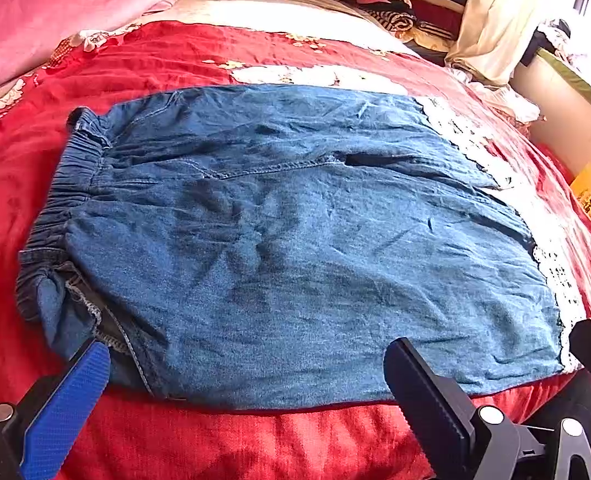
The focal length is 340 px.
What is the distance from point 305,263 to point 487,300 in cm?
15.0

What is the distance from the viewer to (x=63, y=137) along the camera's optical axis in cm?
27.7

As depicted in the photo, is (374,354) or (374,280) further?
(374,280)

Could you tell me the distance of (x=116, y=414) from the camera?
14.4cm

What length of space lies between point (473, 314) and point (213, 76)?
1.323 feet

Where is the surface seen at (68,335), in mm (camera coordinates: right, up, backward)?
(-118, -51, -145)

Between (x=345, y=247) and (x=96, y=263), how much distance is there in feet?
0.531

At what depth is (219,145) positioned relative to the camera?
0.284 m

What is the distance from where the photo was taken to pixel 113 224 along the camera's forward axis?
192mm

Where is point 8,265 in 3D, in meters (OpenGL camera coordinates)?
(-0.195, -0.016, -0.171)

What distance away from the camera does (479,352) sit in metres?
0.211

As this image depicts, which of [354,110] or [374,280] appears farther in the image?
[354,110]

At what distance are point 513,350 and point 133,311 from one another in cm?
27.3

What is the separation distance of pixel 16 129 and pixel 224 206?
0.280 meters

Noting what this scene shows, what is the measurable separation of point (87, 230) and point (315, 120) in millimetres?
243

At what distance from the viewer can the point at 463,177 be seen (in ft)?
1.108

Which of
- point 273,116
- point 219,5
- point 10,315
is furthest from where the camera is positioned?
point 219,5

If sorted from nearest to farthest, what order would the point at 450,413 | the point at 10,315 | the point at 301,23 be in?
1. the point at 450,413
2. the point at 10,315
3. the point at 301,23

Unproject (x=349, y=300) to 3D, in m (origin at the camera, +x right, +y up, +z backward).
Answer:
(0.034, -0.037, -0.209)

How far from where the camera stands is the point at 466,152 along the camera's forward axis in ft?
1.347

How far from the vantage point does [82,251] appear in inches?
6.44

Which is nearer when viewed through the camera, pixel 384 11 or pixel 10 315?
pixel 10 315

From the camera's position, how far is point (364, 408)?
0.179m
